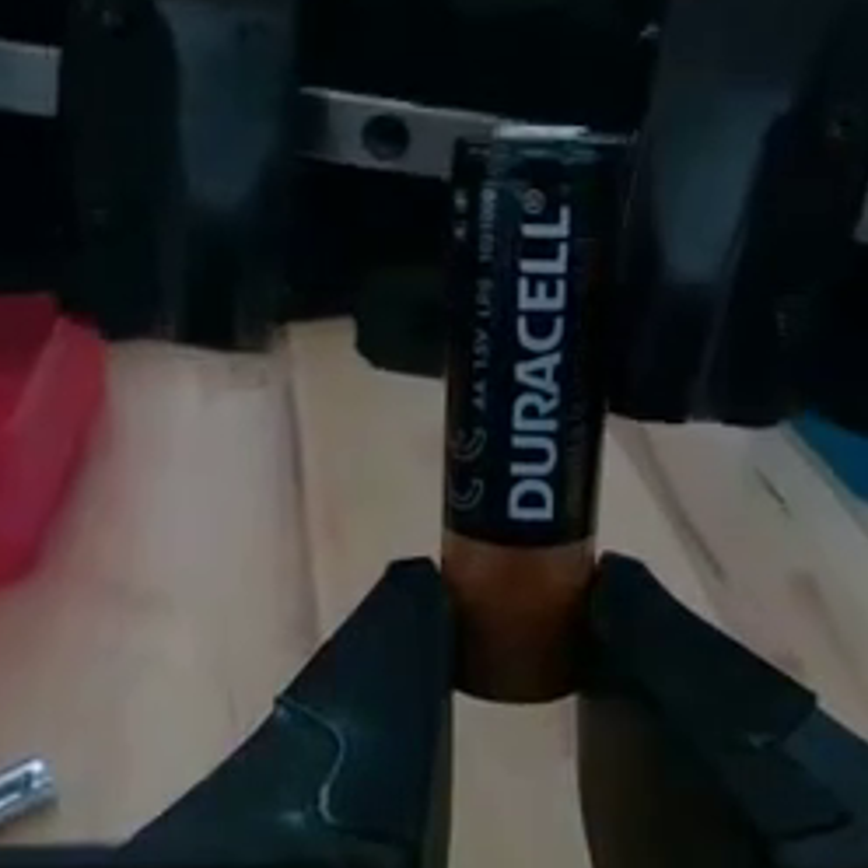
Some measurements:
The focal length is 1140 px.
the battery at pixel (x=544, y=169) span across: 0.5 inches
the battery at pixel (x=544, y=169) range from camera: 3.7 inches
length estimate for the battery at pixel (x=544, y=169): 1.9 inches
